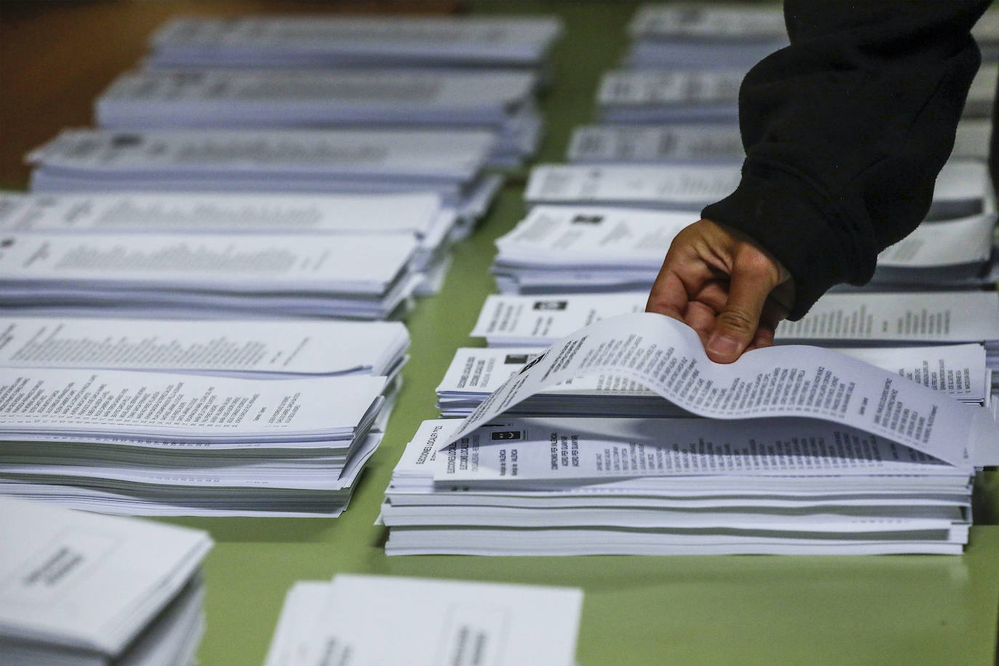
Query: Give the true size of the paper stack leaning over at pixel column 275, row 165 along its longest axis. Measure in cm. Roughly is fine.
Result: 30 centimetres
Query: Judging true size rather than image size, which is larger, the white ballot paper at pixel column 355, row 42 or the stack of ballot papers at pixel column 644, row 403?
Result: The white ballot paper
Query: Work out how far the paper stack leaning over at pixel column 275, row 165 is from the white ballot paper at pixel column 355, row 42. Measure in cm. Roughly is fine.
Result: 31 centimetres
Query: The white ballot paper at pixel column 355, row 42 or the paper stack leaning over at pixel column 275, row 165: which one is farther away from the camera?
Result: The white ballot paper
